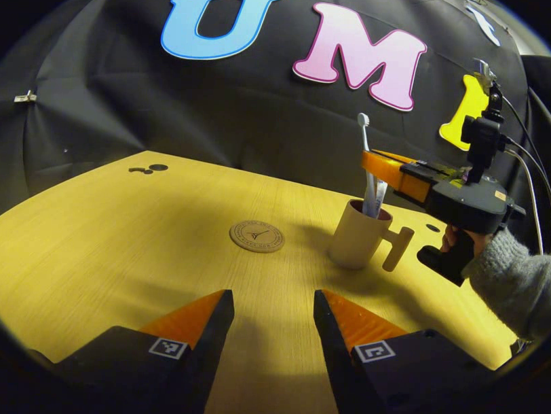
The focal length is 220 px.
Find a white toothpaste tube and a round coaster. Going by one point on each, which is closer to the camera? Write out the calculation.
White toothpaste tube: at (379, 197), depth ≈ 31.5 cm
Round coaster: at (256, 236), depth ≈ 36.7 cm
Compare the depths: 31.5 < 36.7
Closer to the camera: white toothpaste tube
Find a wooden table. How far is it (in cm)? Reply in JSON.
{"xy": [117, 247], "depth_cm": 23.4}
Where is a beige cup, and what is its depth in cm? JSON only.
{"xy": [355, 243], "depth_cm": 32.0}
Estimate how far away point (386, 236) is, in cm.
31.0
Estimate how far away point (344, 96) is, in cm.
49.6
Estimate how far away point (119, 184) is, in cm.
38.5
